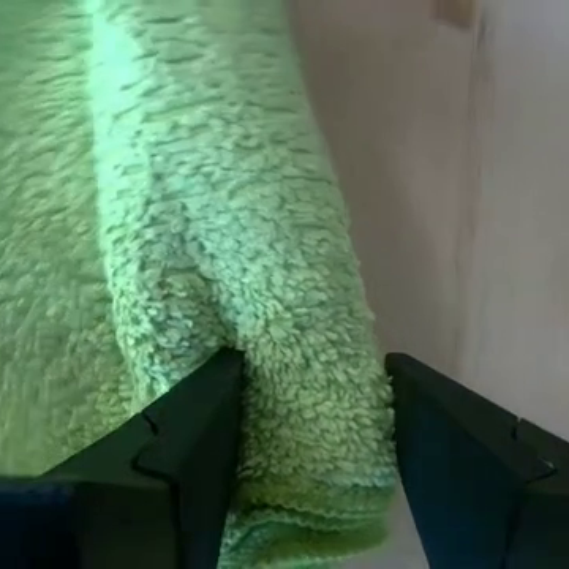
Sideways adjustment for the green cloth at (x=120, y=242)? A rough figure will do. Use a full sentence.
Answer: For the fingers to line up with the green cloth at (x=120, y=242), the hand should shift 0.04 metres to the left.
